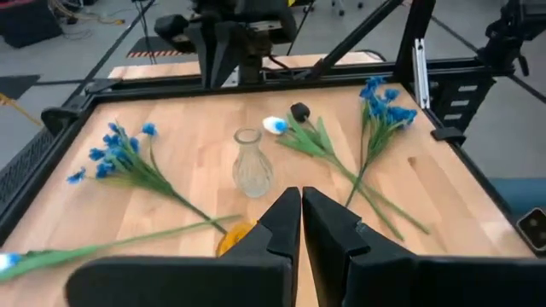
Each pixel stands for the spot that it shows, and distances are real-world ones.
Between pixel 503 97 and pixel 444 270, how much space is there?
264.5 centimetres

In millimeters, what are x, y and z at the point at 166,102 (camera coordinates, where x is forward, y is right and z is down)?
(641, -252, -124)

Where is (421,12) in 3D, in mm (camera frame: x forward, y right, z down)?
(557, 297, -293)

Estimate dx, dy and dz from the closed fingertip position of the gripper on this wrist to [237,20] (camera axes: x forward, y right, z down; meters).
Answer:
(0.228, -0.056, -0.185)

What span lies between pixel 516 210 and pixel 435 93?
387mm

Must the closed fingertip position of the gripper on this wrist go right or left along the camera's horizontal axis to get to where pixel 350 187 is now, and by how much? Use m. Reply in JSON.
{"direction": "right", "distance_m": 0.111}

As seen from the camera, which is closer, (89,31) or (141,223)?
(141,223)

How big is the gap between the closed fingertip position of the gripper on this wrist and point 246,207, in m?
0.33

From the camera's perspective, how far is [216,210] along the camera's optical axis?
0.42 m

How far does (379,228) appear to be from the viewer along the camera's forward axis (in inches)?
15.33

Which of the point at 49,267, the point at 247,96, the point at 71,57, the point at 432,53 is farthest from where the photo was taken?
the point at 71,57

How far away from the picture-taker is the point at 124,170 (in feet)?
1.49

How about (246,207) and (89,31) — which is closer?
(246,207)

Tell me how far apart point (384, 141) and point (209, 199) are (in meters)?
0.32

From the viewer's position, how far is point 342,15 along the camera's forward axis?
11.042ft

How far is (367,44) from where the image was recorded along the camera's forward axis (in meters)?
2.75

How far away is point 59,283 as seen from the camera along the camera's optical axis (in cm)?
34.9

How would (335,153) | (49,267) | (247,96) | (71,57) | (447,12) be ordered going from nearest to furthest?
(49,267)
(335,153)
(247,96)
(71,57)
(447,12)

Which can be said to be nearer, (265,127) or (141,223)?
(141,223)

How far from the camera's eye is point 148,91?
64.7 cm

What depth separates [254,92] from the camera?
0.66m

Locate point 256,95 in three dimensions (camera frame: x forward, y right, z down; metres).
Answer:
(0.650, -0.044, -0.144)

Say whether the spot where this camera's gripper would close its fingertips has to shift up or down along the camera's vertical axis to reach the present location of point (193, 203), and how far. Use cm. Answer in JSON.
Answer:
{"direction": "down", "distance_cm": 5.5}

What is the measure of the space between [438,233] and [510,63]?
0.54m

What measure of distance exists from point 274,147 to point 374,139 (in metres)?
0.18

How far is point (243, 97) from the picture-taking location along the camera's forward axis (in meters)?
0.64

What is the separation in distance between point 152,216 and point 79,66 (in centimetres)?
306.3
